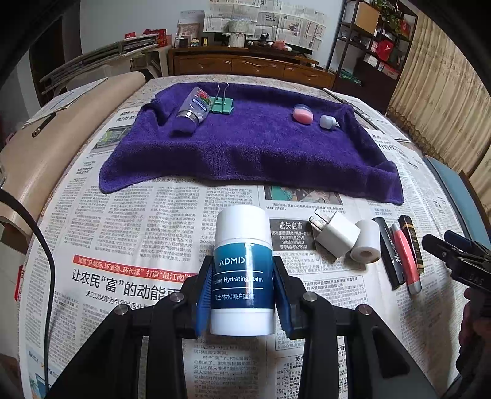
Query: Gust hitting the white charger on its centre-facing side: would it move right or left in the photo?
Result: Right
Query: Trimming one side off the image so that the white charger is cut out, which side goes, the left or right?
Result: Right
